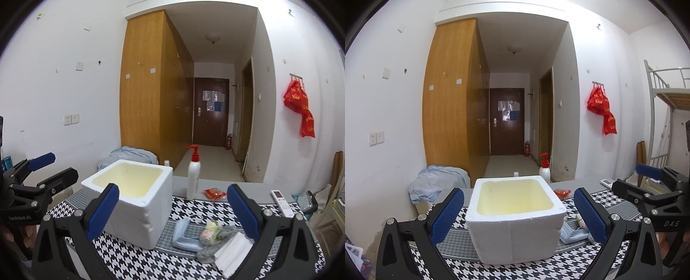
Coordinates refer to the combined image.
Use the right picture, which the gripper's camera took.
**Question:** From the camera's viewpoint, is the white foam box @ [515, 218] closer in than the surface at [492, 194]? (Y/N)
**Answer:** Y

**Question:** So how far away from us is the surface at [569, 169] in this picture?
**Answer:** approx. 5.5 feet

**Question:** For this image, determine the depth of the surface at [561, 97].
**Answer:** approx. 5.9 feet

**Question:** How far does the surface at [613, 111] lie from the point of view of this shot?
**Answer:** approx. 4.6 feet

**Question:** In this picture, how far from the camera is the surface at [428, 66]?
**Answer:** approx. 3.6 feet

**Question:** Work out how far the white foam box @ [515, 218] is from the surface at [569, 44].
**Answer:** approx. 6.5 feet

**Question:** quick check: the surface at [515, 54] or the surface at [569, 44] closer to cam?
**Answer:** the surface at [569, 44]

